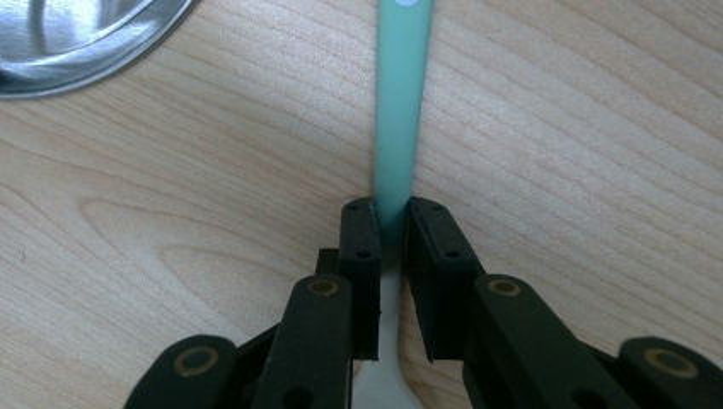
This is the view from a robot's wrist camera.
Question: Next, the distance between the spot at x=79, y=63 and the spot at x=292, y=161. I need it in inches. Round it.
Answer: About 3 in

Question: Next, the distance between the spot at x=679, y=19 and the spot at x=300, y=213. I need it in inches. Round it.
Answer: About 5 in

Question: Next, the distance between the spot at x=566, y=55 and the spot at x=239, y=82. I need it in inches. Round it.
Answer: About 4 in

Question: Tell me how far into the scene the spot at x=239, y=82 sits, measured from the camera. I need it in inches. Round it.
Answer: About 4 in

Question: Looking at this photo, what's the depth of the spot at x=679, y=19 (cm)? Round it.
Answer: About 10 cm

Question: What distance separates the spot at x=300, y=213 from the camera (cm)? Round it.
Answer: About 11 cm

